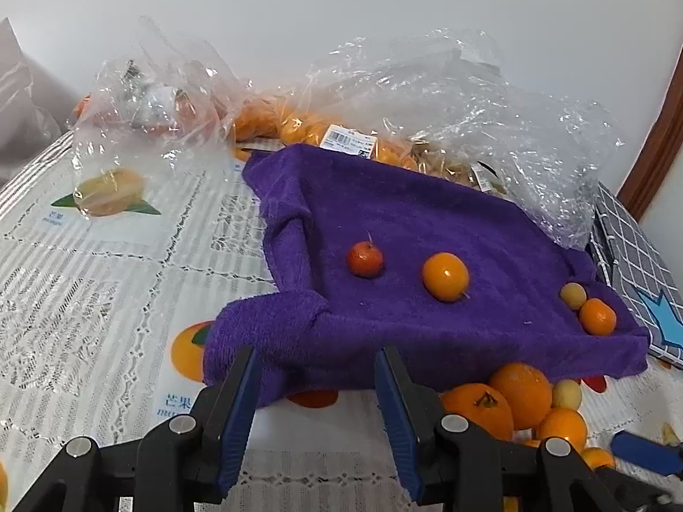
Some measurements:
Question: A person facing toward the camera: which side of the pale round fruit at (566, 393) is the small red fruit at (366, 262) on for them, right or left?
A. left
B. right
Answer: B

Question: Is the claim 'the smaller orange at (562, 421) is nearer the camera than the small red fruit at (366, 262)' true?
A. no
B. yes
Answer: B

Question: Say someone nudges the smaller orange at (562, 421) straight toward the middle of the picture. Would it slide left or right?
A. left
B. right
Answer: A

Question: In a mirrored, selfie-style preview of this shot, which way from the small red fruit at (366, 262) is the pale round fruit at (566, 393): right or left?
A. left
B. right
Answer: A

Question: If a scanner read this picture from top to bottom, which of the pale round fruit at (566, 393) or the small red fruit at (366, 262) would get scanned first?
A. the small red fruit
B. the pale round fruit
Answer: A

